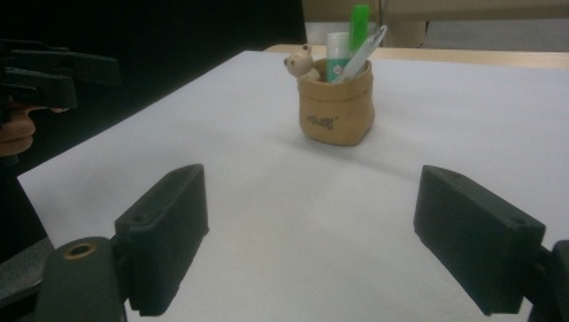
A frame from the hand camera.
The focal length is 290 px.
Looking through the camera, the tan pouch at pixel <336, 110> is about 294 millimeters away.
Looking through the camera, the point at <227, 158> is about 357 millimeters away.
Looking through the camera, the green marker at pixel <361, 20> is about 275 millimeters away.
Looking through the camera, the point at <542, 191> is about 223 millimeters away.
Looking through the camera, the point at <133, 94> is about 1065 millimeters away.
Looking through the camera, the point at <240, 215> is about 279 millimeters away.
